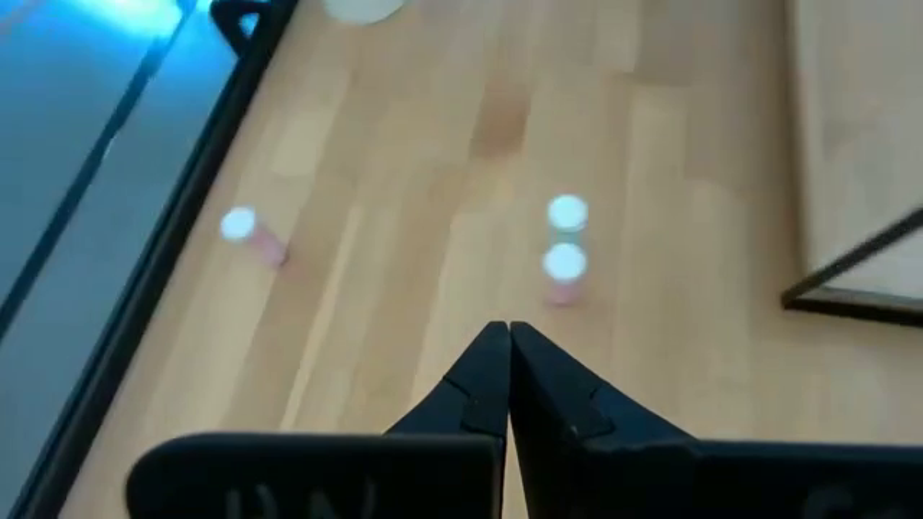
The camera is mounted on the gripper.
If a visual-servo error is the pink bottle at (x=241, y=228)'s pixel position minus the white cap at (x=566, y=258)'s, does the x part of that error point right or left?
Left.
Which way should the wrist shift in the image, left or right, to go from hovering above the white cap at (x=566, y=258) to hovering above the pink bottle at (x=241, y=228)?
Left.
